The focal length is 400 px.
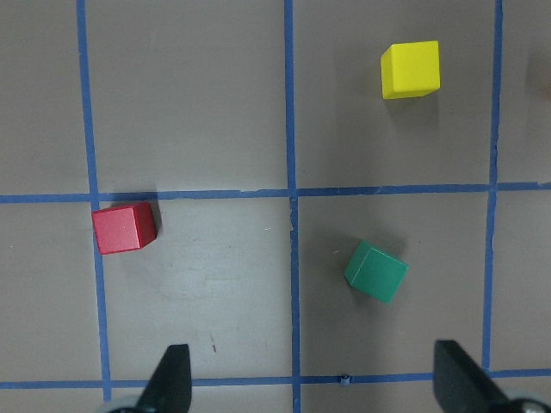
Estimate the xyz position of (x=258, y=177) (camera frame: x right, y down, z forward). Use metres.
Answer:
(-0.023, -0.037, 0.481)

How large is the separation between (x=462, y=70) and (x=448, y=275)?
246 millimetres

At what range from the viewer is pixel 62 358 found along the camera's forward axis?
504 millimetres

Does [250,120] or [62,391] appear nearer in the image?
[250,120]

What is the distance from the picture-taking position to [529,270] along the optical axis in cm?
49.3

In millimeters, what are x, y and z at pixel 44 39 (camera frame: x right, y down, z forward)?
(-272, -197, 464)

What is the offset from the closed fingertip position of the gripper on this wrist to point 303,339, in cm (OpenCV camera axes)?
(2.0, 10.8, 34.1)

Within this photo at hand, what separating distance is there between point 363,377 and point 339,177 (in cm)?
25.5

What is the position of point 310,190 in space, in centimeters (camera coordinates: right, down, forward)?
(3.9, -2.1, 48.2)

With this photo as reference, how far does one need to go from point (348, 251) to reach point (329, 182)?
88 mm

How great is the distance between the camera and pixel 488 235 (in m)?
0.488

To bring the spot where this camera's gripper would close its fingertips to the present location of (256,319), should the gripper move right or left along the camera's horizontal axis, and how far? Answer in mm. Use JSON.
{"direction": "left", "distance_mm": 38}

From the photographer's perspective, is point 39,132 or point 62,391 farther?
point 62,391

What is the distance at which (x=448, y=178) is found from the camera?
48.1cm

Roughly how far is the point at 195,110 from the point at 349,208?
21.9 cm

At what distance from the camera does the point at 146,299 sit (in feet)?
1.630

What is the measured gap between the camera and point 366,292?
0.445 m

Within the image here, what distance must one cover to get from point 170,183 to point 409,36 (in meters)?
0.331

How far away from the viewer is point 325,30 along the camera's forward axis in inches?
18.23

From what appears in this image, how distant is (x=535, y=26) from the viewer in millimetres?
463

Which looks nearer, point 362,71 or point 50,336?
point 362,71

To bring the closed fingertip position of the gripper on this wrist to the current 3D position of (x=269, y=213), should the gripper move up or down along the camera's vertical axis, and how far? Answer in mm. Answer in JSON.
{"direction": "up", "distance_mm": 51}

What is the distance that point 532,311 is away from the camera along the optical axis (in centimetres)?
49.8

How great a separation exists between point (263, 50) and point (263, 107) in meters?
0.066

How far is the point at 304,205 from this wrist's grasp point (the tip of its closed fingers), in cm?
33.0
